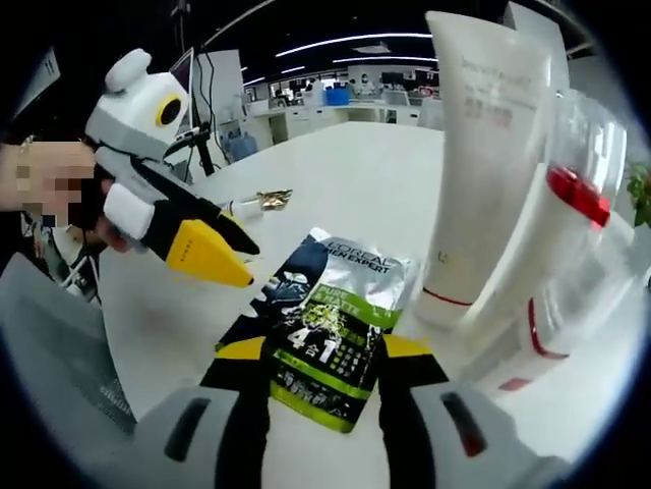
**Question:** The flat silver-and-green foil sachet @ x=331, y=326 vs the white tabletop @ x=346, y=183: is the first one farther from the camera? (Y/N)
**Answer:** N

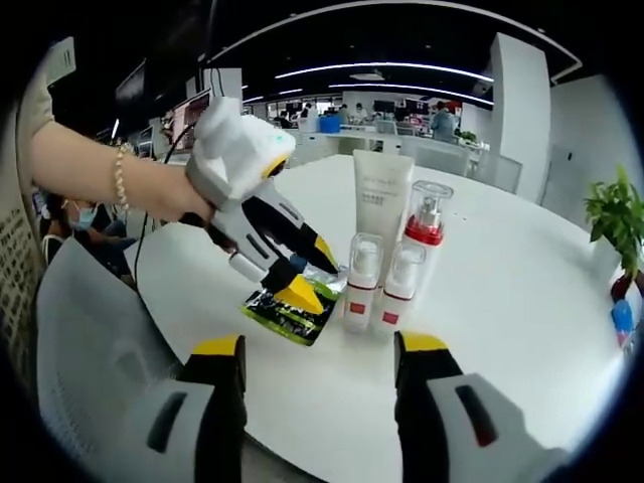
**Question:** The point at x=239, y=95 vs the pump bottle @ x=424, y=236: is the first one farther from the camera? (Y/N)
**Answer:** Y

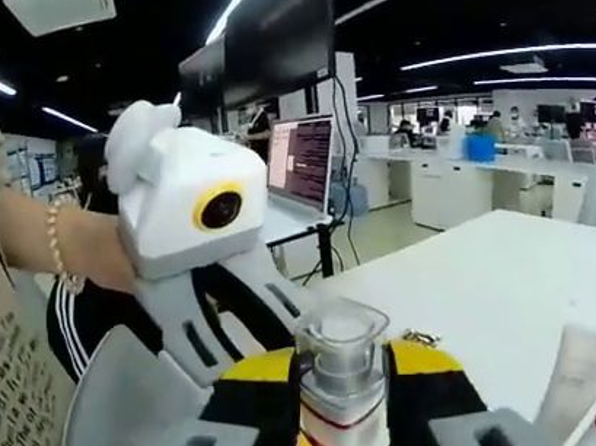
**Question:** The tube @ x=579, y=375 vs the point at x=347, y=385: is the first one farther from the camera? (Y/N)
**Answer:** Y

